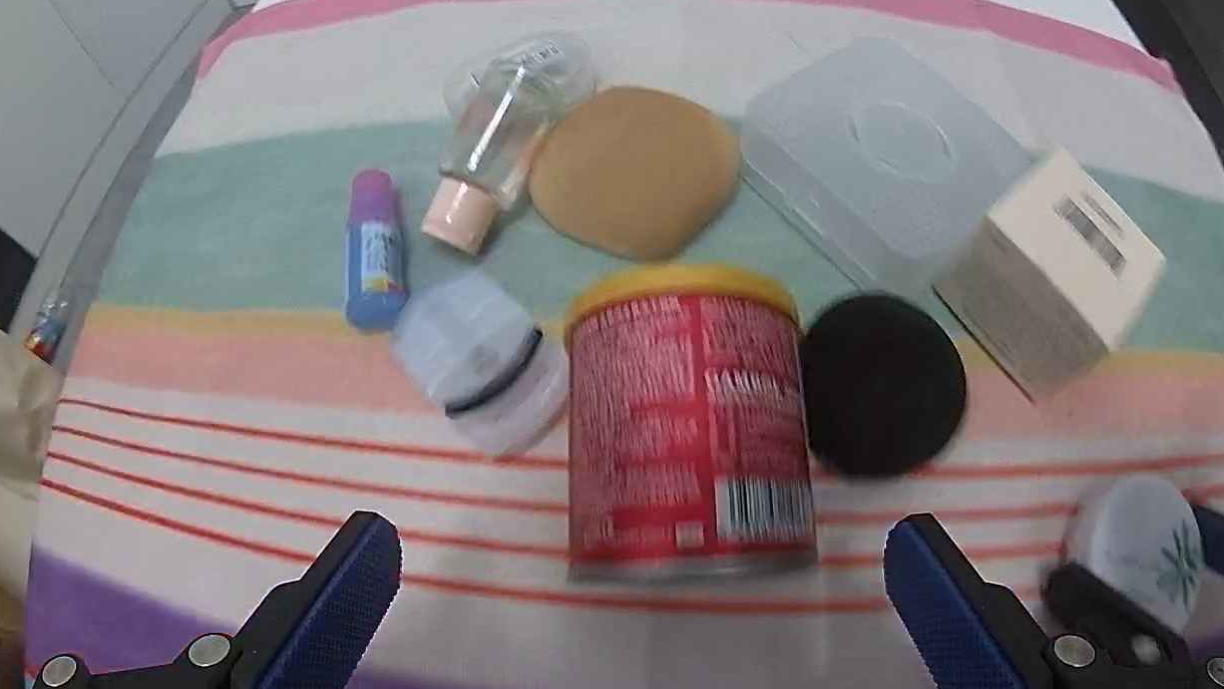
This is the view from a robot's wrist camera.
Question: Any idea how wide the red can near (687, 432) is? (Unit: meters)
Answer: about 0.048 m

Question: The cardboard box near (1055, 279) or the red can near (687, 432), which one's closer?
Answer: the red can

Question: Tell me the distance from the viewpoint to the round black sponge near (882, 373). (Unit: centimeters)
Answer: about 16.1 cm

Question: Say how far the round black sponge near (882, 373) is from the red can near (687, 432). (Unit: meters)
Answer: about 0.077 m

